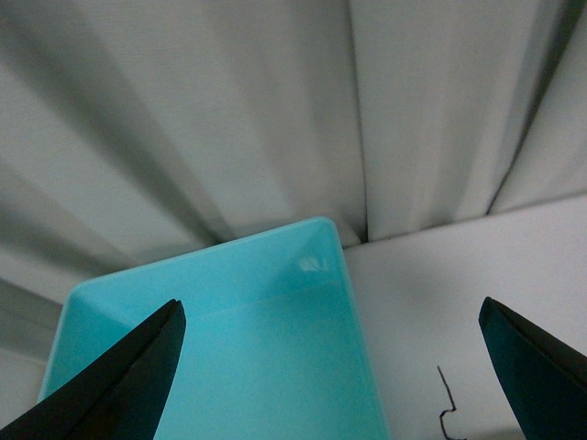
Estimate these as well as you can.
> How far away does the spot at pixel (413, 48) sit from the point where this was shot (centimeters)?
Approximately 19.9 centimeters.
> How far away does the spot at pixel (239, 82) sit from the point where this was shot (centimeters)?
Approximately 20.7 centimeters.
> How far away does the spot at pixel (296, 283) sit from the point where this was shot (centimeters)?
Approximately 36.7 centimeters.
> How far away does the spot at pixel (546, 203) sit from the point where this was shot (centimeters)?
Approximately 37.2 centimeters.
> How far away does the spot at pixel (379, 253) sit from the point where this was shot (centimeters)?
Approximately 39.0 centimeters.
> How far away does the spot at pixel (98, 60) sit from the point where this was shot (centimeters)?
Approximately 20.1 centimeters.
